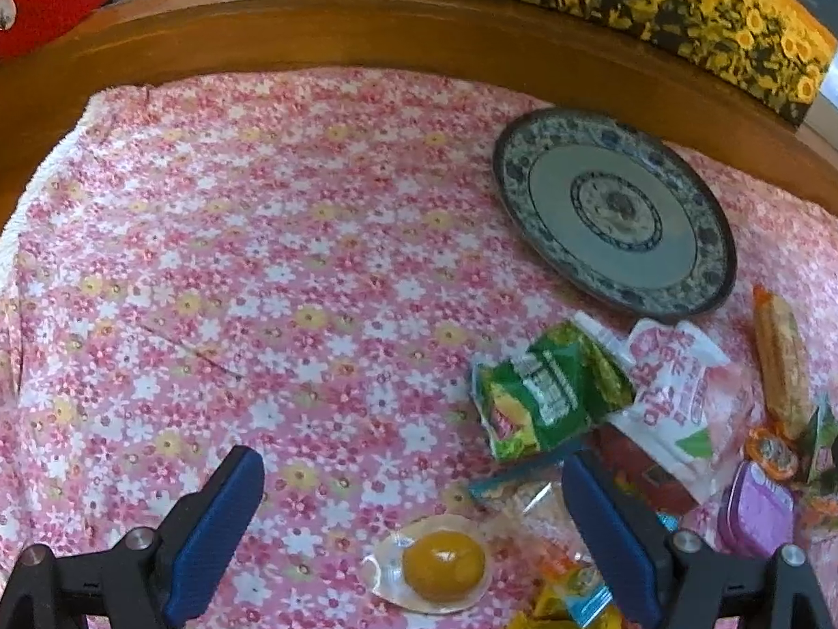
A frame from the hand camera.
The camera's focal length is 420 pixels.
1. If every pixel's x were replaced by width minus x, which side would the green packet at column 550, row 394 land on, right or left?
left
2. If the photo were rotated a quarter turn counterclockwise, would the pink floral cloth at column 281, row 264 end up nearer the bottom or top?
bottom
